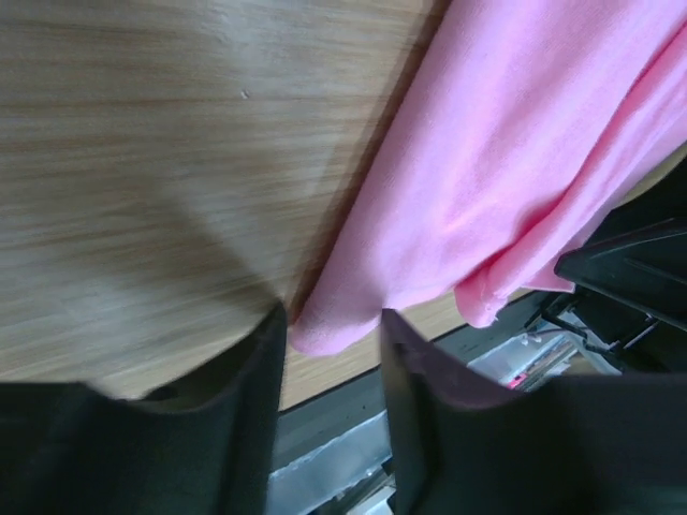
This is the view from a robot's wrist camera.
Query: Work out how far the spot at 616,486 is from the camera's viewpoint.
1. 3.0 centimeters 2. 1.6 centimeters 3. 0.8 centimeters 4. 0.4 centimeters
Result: 1.
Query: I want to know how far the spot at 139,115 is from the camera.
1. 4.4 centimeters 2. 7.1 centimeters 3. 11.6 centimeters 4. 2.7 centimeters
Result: 2.
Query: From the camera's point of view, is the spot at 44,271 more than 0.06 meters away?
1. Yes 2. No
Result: 1.
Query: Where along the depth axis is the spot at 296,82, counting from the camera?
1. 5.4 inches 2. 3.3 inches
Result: 2.
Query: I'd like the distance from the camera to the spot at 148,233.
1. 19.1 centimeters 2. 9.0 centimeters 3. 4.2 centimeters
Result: 2.
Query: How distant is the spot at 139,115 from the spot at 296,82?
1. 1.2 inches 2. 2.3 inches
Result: 1.
